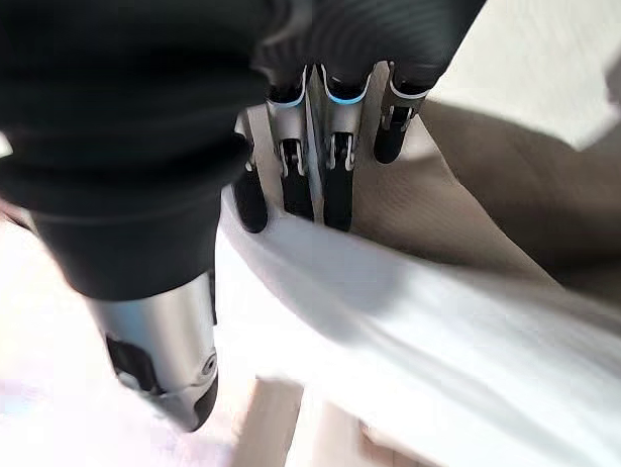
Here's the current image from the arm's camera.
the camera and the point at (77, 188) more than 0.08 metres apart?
No
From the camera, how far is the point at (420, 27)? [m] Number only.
0.08
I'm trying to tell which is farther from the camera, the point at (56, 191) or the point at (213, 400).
point at (213, 400)
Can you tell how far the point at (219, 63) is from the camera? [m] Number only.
0.06
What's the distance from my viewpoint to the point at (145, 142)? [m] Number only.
0.06
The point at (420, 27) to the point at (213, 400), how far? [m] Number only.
0.13
